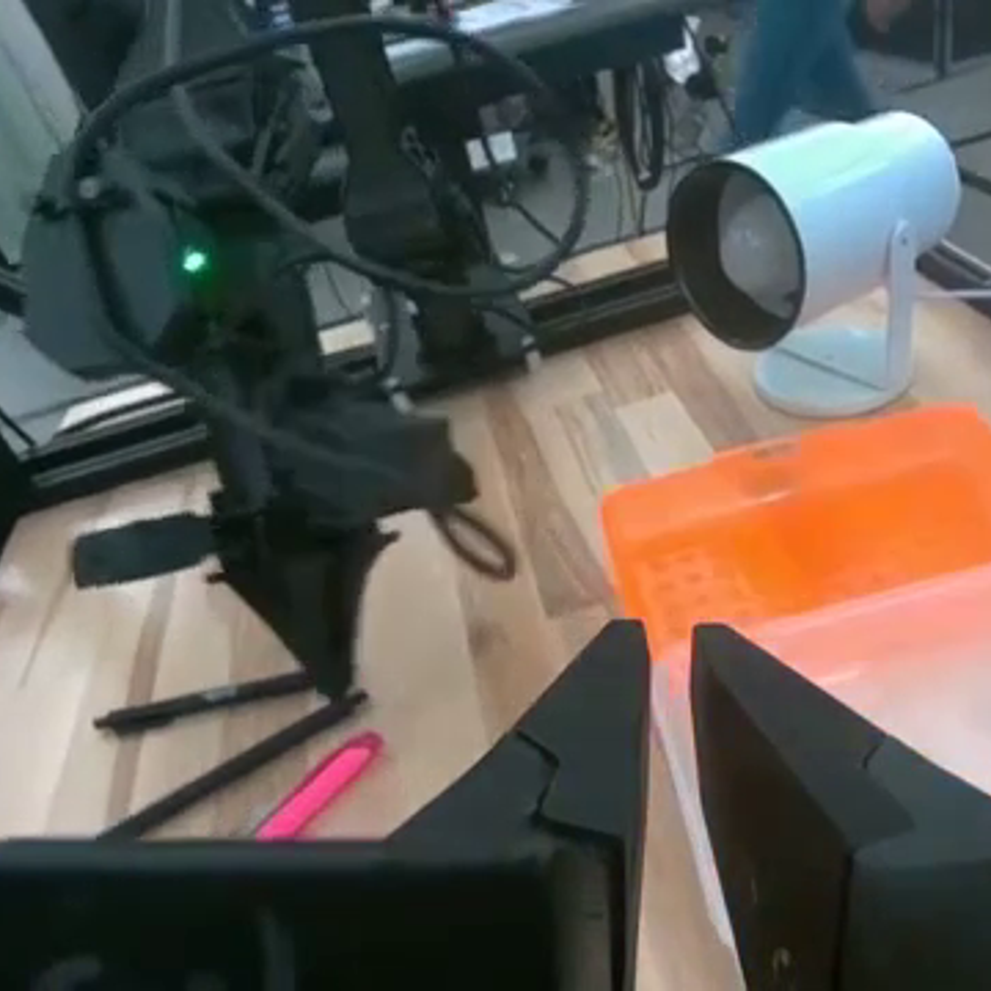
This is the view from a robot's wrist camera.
Tell me how to nudge the arm so it's aiming right at the pink highlighter at pixel column 339, row 772.
(A) right: 13 centimetres, then down: 21 centimetres
(B) right: 13 centimetres, then up: 21 centimetres
(C) left: 13 centimetres, then up: 21 centimetres
(D) left: 13 centimetres, then down: 21 centimetres
Answer:
(D)
Along the tool's pointing axis, how far past the tip is the pink highlighter at pixel column 339, row 772?
(A) 12 centimetres
(B) 3 centimetres
(C) 25 centimetres
(D) 6 centimetres
Answer:
(C)
